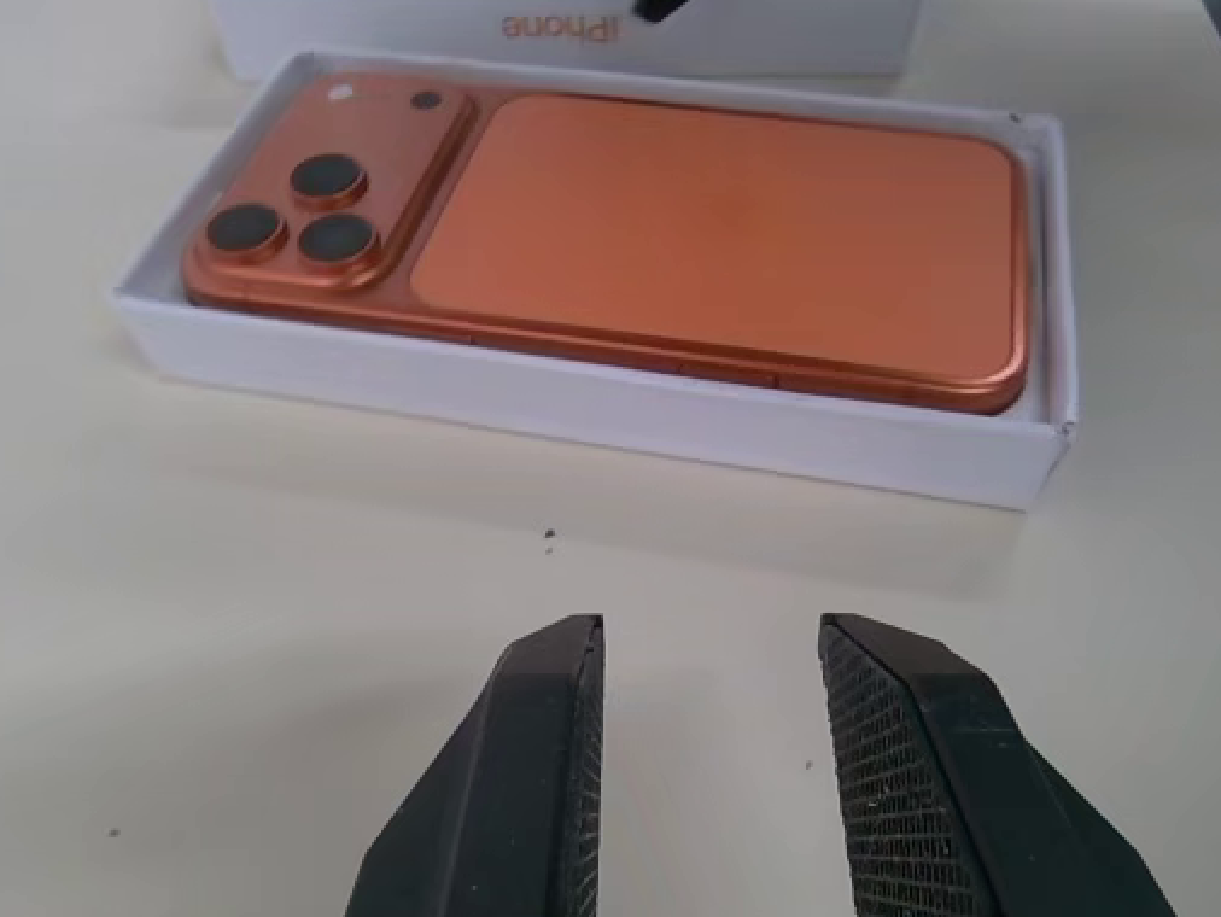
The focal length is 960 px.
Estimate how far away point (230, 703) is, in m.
0.15
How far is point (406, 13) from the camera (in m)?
0.25
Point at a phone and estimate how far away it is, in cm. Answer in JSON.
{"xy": [828, 257], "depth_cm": 17.8}
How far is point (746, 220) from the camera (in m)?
0.18
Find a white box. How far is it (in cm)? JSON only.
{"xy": [860, 442], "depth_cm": 17.0}
